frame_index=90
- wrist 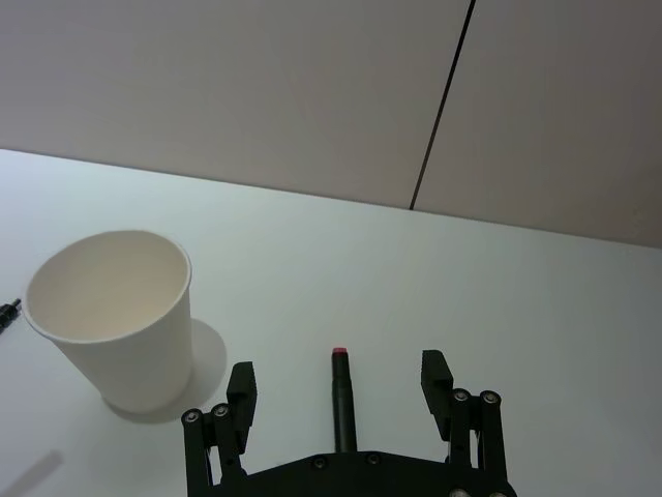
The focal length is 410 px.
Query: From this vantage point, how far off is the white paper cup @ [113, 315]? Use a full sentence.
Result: The white paper cup @ [113, 315] appears at a camera distance of 28.6 cm.
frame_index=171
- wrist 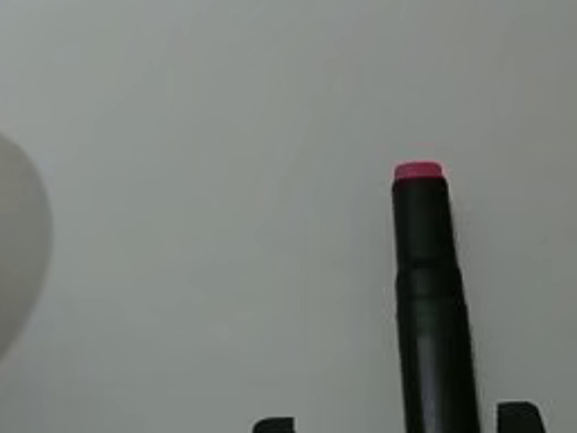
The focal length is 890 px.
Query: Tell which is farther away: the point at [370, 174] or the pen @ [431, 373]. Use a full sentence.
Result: Comparing the pen @ [431, 373] and the point at [370, 174], the more distant object is the point at [370, 174].
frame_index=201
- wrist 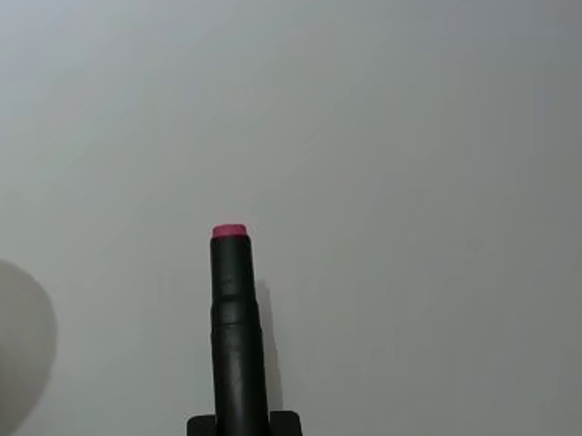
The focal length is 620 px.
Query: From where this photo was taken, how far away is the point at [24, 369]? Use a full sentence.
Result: The depth of the point at [24, 369] is 22.1 cm.
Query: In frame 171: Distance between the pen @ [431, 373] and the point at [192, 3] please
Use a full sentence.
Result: The distance from the pen @ [431, 373] to the point at [192, 3] is 13.8 cm.
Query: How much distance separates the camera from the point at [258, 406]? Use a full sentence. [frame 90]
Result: Seen from the camera, the point at [258, 406] lies at a depth of 30.8 cm.
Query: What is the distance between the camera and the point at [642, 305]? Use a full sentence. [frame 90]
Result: The distance between the lens and the point at [642, 305] is 42.7 cm.
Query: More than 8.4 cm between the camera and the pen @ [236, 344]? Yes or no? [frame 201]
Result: Yes
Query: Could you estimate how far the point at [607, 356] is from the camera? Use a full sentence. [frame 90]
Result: The image puts the point at [607, 356] at a depth of 37.7 cm.
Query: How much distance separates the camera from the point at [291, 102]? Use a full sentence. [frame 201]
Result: From where the picture was taken, the point at [291, 102] is about 31.2 cm away.
